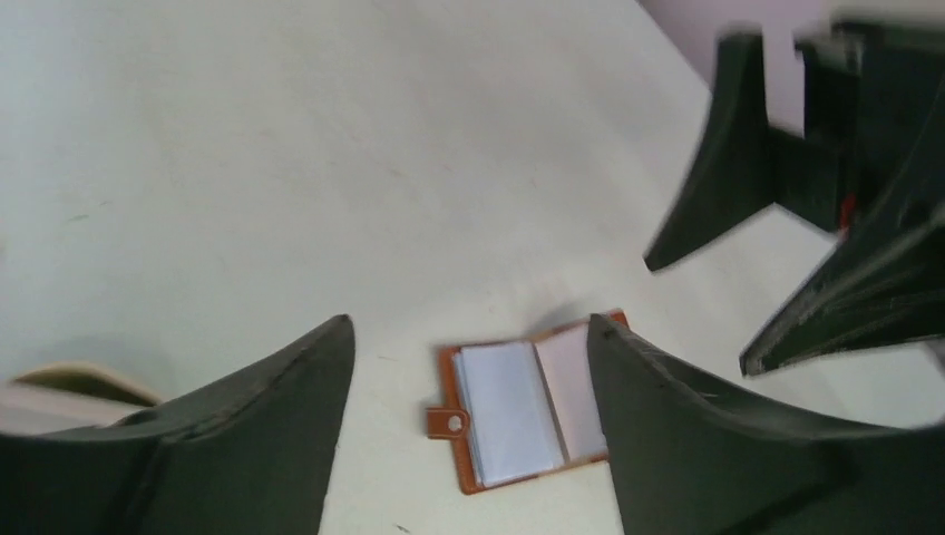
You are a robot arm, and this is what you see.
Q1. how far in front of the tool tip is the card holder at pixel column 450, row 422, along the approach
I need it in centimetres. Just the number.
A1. 4.7

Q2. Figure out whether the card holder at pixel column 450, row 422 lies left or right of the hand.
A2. left

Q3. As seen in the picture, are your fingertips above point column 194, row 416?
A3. yes

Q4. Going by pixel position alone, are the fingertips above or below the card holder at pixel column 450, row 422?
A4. above

